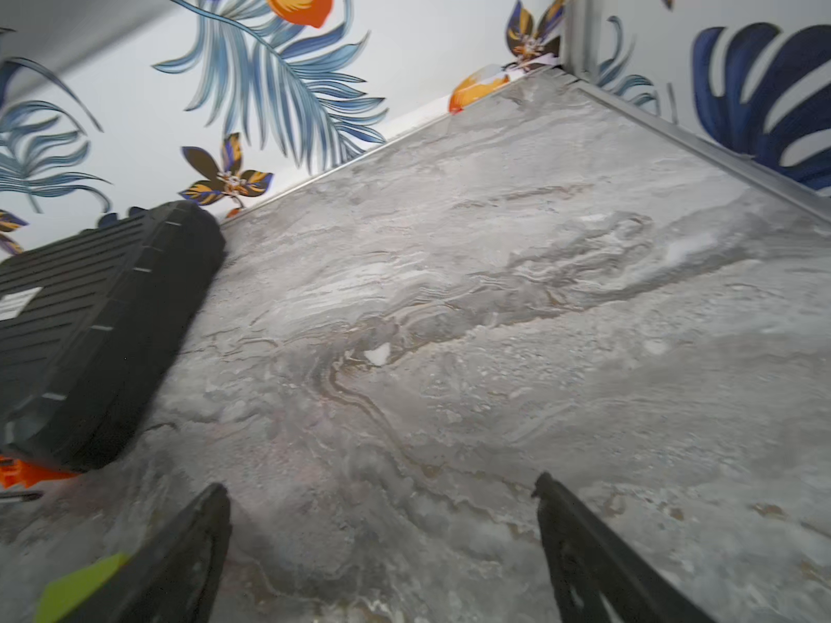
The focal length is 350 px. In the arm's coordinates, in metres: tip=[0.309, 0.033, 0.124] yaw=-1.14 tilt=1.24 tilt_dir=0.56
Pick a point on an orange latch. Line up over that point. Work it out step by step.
Orange latch: pixel (19, 471)
Spot straight below the gripper: (464, 574)
Gap right in the image ≈ -0.330 m
Gap up in the image ≈ 0.066 m
Image right, in the arm's axes = (cos(yaw), sin(yaw)) = (cos(-1.14), sin(-1.14)) = (0.418, -0.909)
Image up, in the arm's axes = (-sin(yaw), cos(yaw)) = (0.909, 0.418)
Move = gap right × image right + gap up × image up = -0.330 × (0.418, -0.909) + 0.066 × (0.909, 0.418) = (-0.078, 0.328) m
Target = tip + move = (0.309, 0.033) + (-0.078, 0.328) = (0.231, 0.361) m
Length of the move = √((-0.078)² + 0.328²) = 0.337 m
Lined up before moving (within 0.02 m)? 0.337 ≥ 0.02, so no
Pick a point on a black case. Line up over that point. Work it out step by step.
Black case: pixel (65, 334)
Spot straight below the gripper: (464, 574)
Gap right in the image ≈ -0.310 m
Gap up in the image ≈ 0.158 m
Image right, in the arm's axes = (cos(yaw), sin(yaw)) = (cos(-1.14), sin(-1.14)) = (0.418, -0.909)
Image up, in the arm's axes = (-sin(yaw), cos(yaw)) = (0.909, 0.418)
Move = gap right × image right + gap up × image up = -0.310 × (0.418, -0.909) + 0.158 × (0.909, 0.418) = (0.014, 0.348) m
Target = tip + move = (0.309, 0.033) + (0.014, 0.348) = (0.323, 0.381) m
Length of the move = √(0.014² + 0.348²) = 0.348 m
Lined up before moving (within 0.02 m)? 0.348 ≥ 0.02, so no
